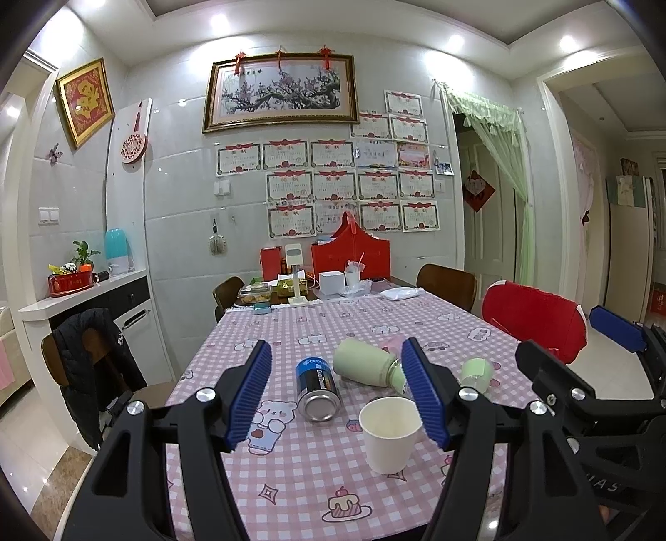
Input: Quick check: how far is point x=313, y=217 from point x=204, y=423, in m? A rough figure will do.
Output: 1.5 meters
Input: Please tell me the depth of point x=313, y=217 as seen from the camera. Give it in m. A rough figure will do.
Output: 1.5 meters
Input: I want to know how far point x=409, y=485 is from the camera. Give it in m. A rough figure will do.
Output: 0.2 meters
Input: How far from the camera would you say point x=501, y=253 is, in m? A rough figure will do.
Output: 2.1 meters
